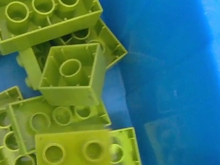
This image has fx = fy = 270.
Operator: Compute the depth of the tray near (184, 81) in camera coordinates. Measure in mm.
Robot: 122 millimetres
Operator: I'd like the distance from the camera to the spot at (106, 9). Measure in mm.
Robot: 201 millimetres
Operator: Need depth of the spot at (179, 91) from the camera. Measure in mm.
Robot: 129 millimetres
